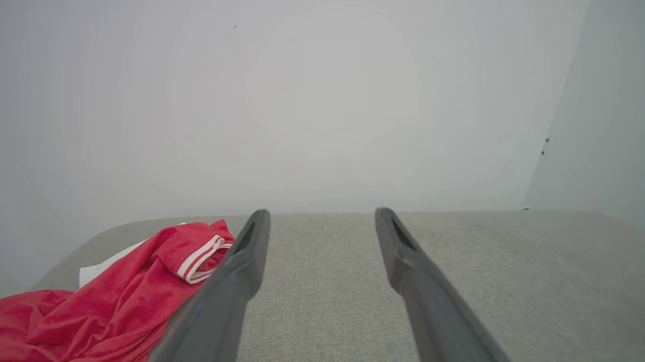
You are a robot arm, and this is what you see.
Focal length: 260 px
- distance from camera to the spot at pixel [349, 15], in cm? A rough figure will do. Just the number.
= 56
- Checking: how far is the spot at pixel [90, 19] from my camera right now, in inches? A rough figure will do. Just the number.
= 20
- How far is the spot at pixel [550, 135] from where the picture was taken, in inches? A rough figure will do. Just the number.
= 31
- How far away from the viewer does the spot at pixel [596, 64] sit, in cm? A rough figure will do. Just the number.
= 72
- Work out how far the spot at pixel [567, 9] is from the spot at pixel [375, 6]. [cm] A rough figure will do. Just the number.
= 47
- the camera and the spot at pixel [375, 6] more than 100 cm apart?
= No
